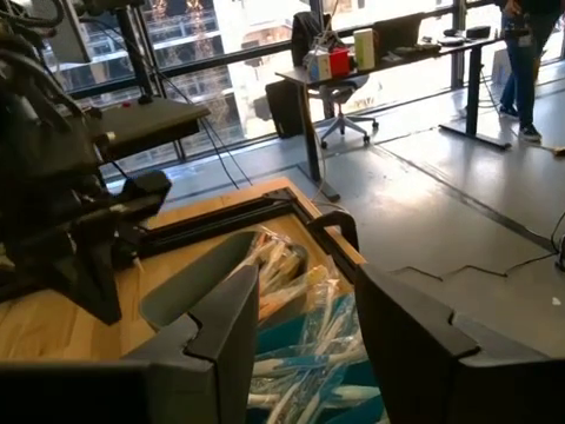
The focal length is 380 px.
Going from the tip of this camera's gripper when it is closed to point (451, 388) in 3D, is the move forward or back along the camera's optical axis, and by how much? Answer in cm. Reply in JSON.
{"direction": "back", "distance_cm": 5.0}

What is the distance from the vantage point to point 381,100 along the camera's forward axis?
4.013 meters

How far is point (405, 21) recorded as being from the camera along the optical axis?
246.9 centimetres

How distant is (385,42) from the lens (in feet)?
7.980

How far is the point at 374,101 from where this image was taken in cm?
399.8

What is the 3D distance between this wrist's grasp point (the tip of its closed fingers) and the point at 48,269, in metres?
0.232

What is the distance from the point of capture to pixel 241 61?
352.8cm

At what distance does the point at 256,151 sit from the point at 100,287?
3467mm

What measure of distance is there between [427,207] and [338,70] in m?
0.984

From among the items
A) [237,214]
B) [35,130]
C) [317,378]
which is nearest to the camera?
[35,130]

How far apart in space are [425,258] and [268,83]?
88.17 inches

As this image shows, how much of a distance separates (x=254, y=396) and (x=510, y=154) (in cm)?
296.3

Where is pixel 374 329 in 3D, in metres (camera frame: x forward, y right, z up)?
(0.089, 0.022, -0.027)

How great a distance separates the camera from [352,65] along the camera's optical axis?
7.543ft

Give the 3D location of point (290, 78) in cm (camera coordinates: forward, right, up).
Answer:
(249.2, 5.0, 87.7)

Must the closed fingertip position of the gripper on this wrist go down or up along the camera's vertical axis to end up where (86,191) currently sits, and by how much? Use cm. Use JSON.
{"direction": "up", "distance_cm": 3.4}

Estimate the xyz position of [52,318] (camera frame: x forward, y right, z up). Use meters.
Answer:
(0.598, -0.368, -0.170)

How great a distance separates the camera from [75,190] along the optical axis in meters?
0.281

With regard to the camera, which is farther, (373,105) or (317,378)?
(373,105)

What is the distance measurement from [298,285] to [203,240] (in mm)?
322

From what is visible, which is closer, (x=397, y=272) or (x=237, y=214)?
(x=237, y=214)

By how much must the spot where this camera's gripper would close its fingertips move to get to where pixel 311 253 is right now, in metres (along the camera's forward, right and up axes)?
(0.518, 0.038, -0.050)

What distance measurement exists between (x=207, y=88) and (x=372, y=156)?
1.653 meters

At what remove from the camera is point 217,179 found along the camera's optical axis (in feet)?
10.598

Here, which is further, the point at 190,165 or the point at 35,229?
the point at 190,165

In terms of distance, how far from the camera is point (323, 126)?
11.798 ft

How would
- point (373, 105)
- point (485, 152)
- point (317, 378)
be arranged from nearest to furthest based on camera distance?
point (317, 378), point (485, 152), point (373, 105)
